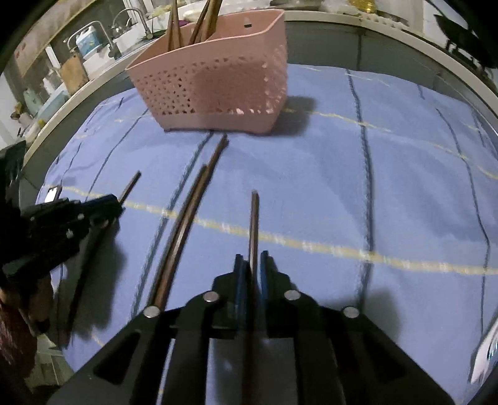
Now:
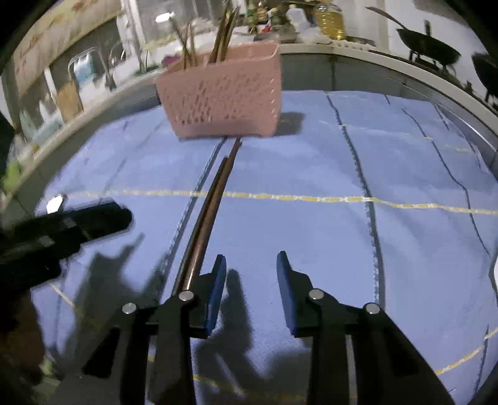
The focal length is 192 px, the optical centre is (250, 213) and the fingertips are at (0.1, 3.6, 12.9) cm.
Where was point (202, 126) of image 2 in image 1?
[185, 118]
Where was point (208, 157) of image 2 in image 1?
[187, 161]
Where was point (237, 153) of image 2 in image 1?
[220, 160]
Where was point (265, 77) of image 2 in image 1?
[257, 61]
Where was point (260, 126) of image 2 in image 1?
[251, 123]
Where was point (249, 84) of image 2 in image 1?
[237, 70]
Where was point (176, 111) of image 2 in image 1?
[155, 99]
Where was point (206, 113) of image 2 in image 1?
[189, 103]
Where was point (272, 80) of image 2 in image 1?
[265, 65]
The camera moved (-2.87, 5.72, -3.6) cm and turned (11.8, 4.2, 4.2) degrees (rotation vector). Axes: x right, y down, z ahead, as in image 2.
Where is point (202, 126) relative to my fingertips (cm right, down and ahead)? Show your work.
Match in image 1: (185, 118)
Lens distortion: large, but it has little effect on this depth
Corrected for the turn = (185, 118) rotated by (-11.8, -4.2, -4.2) degrees = (169, 166)
Shift in y = 166 − 126 = 40 px
Pixels from centre = 166 − 213 = -47 px
Depth = (focal length × move down − pixels from centre × move ahead) / shift = (192 × 5.72 − (-47) × (-3.6)) / 40 = (1098.24 − 169.2) / 40 = 929.04 / 40 = 23.2 cm
Right of the camera ≈ -6.5 cm
Down from the camera ≈ -11.6 cm
From the fingertips = (right, down, depth) − fingertips = (-6.5, -11.6, 23.2) − (0.1, 3.6, 12.9) = (-6.6, -15.2, 10.3) cm
Would the fingertips close on that exact spot? no
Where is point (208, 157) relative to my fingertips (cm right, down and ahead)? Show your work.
Match in image 1: (187, 161)
Lens distortion: small
Corrected for the turn = (187, 161) rotated by (-11.8, -4.2, -4.2) degrees = (171, 206)
Shift in y = 206 − 157 = 49 px
Pixels from centre = 206 − 213 = -7 px
Depth = (focal length × move down − pixels from centre × move ahead) / shift = (192 × 5.72 − (-7) × (-3.6)) / 49 = (1098.24 − 25.2) / 49 = 1073.04 / 49 = 21.9 cm
Right of the camera ≈ -5.0 cm
Down from the camera ≈ -6.7 cm
From the fingertips = (right, down, depth) − fingertips = (-5.0, -6.7, 21.9) − (0.1, 3.6, 12.9) = (-5.1, -10.3, 9.0) cm
Would the fingertips close on that exact spot? no
